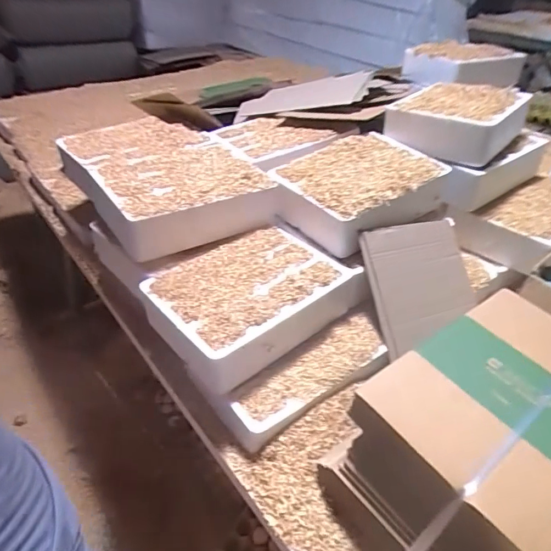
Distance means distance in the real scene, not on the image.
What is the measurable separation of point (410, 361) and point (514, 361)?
112 millimetres

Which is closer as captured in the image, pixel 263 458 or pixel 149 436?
pixel 263 458

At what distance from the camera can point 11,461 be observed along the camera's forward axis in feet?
0.95

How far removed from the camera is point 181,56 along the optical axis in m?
2.38

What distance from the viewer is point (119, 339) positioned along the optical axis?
5.364ft

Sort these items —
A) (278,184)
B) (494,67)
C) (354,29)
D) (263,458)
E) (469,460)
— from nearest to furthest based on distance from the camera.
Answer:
(469,460)
(263,458)
(278,184)
(494,67)
(354,29)

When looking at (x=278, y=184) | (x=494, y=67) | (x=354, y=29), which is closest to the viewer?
(x=278, y=184)

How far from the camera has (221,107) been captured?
115.5 centimetres

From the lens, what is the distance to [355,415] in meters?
0.43

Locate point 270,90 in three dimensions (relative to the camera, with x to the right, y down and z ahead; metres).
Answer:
(-0.011, -0.453, 1.075)

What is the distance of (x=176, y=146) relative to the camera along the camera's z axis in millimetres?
810

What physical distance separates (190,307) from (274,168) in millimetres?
298

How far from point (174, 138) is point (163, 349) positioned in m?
0.41

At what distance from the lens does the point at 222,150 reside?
0.79m

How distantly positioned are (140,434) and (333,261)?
1061 millimetres

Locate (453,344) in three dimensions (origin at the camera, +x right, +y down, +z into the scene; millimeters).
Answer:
(194, 76, 479)

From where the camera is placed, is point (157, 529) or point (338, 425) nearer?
point (338, 425)

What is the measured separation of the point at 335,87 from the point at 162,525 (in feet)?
4.01

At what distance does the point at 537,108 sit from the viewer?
6.655 ft

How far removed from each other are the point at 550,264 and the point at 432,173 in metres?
0.23

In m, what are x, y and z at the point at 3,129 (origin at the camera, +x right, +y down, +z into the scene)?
(-0.847, -0.454, 1.365)

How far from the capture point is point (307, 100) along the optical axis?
1155 mm

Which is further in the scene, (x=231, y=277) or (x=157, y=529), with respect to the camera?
(x=157, y=529)
